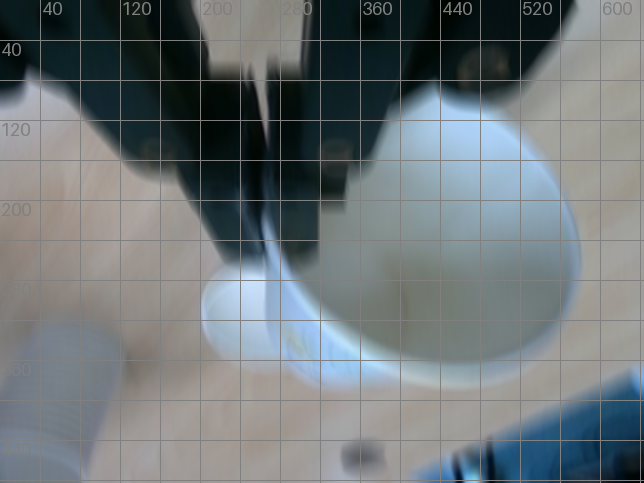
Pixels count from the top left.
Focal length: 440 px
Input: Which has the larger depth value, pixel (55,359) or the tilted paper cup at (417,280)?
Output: pixel (55,359)
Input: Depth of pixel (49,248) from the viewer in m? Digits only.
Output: 0.287
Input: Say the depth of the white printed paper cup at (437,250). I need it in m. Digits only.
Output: 0.168
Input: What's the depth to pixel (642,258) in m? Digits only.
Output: 0.315
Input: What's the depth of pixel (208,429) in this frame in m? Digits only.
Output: 0.429
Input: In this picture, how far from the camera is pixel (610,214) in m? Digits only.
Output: 0.289
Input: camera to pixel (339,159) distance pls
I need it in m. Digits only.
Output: 0.075
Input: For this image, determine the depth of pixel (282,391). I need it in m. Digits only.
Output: 0.395
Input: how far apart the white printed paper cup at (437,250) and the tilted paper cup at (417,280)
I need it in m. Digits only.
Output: 0.015
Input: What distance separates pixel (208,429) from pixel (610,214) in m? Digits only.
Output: 0.392
